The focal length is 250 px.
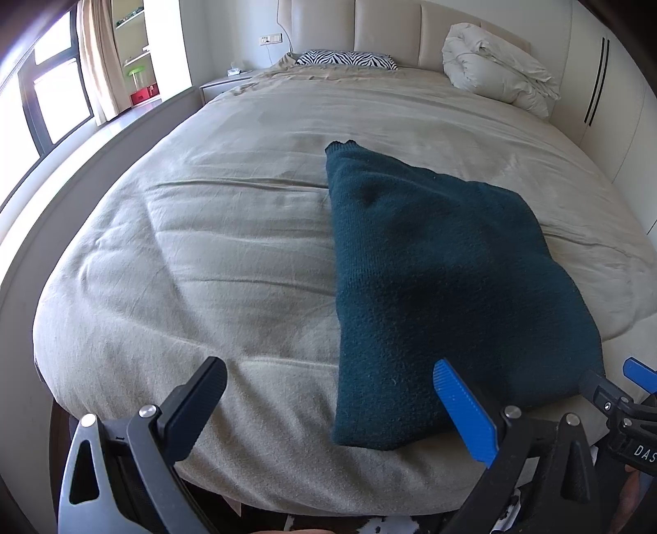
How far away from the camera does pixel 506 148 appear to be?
39.0 cm

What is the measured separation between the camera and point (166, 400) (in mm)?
70

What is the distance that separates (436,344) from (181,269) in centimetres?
18.5

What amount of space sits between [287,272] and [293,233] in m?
0.04

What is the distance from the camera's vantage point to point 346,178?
0.20 m

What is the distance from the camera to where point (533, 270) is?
0.15m

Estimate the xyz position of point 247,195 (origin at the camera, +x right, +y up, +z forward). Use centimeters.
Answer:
(-8.0, 8.6, 22.9)

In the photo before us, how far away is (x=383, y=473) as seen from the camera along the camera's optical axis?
102 mm

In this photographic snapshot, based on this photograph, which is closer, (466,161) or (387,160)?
(387,160)

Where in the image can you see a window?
(49, 95)

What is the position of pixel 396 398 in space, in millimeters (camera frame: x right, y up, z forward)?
(30, -51, 102)

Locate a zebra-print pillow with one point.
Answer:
(344, 58)

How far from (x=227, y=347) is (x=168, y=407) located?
0.245 feet

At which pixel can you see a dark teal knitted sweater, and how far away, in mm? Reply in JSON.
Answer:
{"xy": [435, 279], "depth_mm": 129}

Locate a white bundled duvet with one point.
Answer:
[496,66]

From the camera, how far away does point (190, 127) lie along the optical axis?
394 millimetres

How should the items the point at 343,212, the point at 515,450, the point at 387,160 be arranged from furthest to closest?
the point at 387,160 > the point at 343,212 > the point at 515,450

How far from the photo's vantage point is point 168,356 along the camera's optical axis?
130 millimetres

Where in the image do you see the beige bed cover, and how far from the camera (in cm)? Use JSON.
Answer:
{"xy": [205, 247], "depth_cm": 18.9}

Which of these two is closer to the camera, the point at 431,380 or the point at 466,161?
the point at 431,380

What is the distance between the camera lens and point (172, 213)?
21.8 cm

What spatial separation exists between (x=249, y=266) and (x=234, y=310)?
37mm
